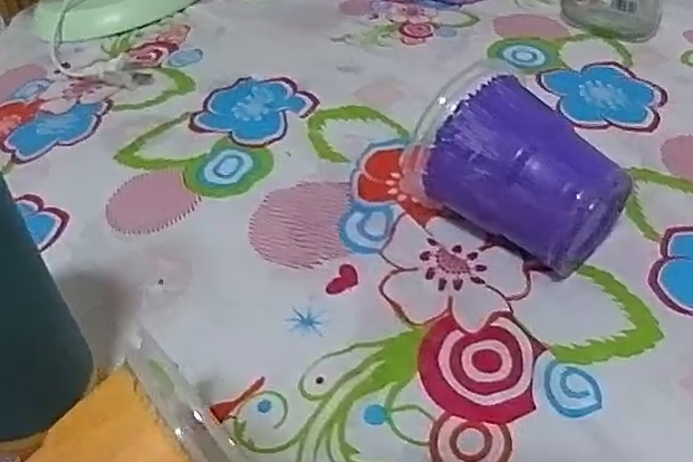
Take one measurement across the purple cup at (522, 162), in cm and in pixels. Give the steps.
True size: about 6.0 cm
Endpoints: (479, 230), (556, 110)
Size in pixels = sqrt((556 - 479)^2 + (230 - 110)^2) = 143 px
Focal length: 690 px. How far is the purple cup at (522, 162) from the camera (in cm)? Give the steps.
Distance = focal length * true size / size in pixels = 690 * 6.0 / 143 = 29.0 cm
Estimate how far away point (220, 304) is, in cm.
29.0
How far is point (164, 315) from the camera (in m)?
0.288
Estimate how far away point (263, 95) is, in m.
0.404
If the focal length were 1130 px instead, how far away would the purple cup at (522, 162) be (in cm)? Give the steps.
Distance = focal length * true size / size in pixels = 1130 * 6.0 / 143 = 47.4 cm
